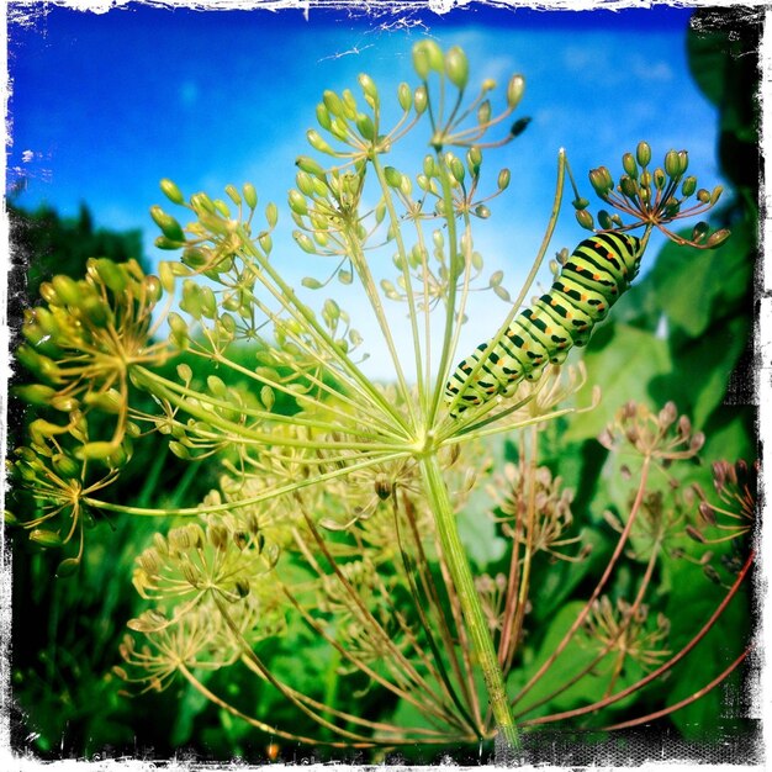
### Say the depth of the green stem at pixel (470, 601). (Unit: cm)
16.9 centimeters or so.

